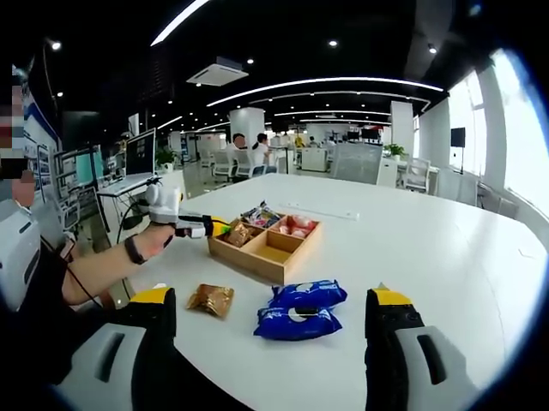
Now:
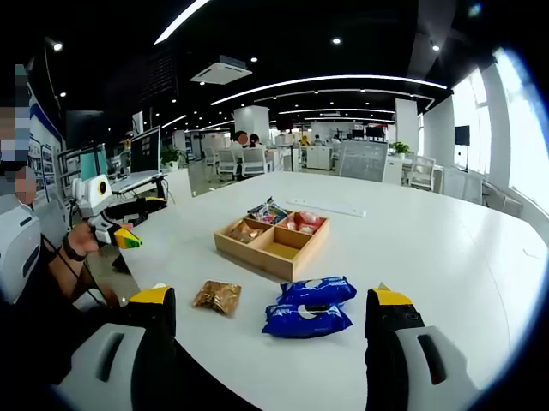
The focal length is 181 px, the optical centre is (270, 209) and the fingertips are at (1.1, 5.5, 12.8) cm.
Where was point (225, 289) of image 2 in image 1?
[218, 292]
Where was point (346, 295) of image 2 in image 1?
[337, 299]
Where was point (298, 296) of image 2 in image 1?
[289, 299]
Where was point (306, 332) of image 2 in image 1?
[296, 335]
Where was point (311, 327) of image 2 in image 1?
[302, 330]
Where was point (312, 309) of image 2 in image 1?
[302, 312]
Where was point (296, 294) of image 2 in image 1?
[287, 297]
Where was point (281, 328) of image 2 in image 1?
[272, 331]
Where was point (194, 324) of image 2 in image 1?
[188, 327]
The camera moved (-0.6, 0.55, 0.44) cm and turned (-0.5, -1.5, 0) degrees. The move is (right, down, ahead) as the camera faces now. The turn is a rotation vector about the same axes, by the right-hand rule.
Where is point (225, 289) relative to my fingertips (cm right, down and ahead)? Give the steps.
Match in image 1: (218, 292)
Lens distortion: small
With the camera's turn undone = (218, 292) rotated by (0.5, 1.5, 0) degrees = (223, 290)
Disparity in x = 223 − 225 = -2 px, too small to triangulate
Depth ≈ 27.7 cm
Right of the camera ≈ -7.7 cm
Down from the camera ≈ 13.5 cm
From the fingertips = (right, down, depth) − fingertips = (-7.7, 13.5, 27.7) − (1.1, 5.5, 12.8) = (-8.8, 8.0, 14.9) cm
Between the fingers? no
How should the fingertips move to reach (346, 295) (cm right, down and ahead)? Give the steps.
Match in image 1: (337, 299)
Lens distortion: too large to triangulate
Depth ≈ 22.8 cm
Right of the camera ≈ 11.2 cm
Down from the camera ≈ 12.8 cm
From the fingertips = (right, down, depth) − fingertips = (11.2, 12.8, 22.8) − (1.1, 5.5, 12.8) = (10.1, 7.3, 10.0) cm
Between the fingers? no
